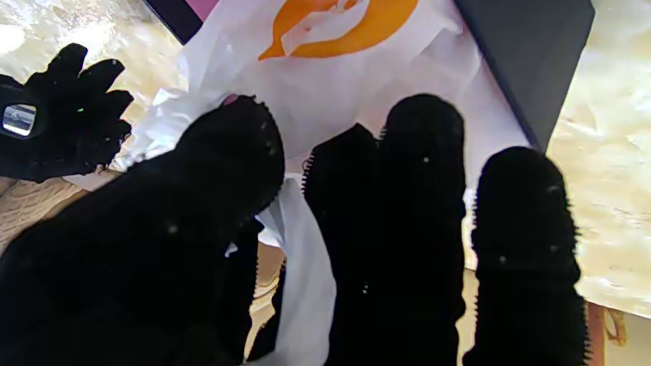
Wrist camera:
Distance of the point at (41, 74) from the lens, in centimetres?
Roughly 28.0 centimetres from the viewpoint.
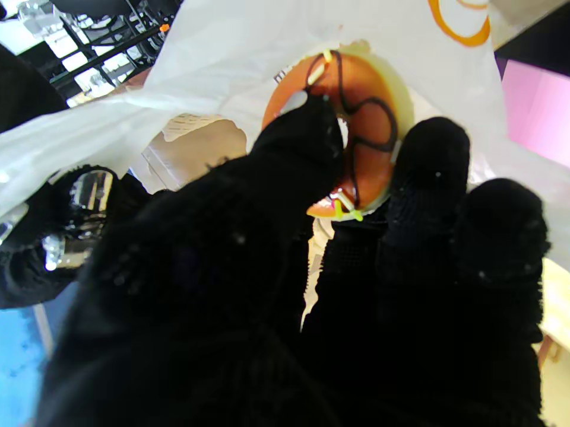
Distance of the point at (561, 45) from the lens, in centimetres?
Roughly 15.4 centimetres from the viewpoint.
